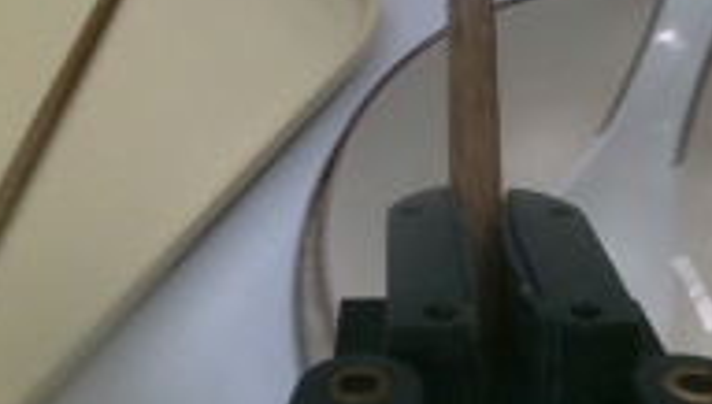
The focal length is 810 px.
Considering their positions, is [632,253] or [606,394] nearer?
[606,394]

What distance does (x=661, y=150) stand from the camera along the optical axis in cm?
17.1

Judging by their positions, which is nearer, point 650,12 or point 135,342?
point 650,12

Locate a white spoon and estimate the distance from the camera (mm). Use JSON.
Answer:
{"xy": [687, 42], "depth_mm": 166}

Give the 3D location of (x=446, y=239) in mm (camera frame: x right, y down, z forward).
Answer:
(10, 4, 90)

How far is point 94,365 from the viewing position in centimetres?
23.4

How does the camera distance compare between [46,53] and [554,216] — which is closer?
[554,216]

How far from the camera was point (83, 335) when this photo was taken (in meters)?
0.228

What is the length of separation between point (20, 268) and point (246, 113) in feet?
0.275

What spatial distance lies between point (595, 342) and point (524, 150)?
120mm

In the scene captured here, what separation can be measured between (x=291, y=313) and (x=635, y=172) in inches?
4.11

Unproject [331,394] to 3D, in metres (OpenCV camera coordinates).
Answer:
(-0.002, 0.016, 0.069)

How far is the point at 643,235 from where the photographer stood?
17.6 cm

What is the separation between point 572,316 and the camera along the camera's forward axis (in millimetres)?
72

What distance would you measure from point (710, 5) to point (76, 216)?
0.192 metres

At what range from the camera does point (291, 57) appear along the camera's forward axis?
0.271 metres

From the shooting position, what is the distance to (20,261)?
25.3 cm

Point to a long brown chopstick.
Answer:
(472, 1)

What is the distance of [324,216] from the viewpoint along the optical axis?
0.163 m
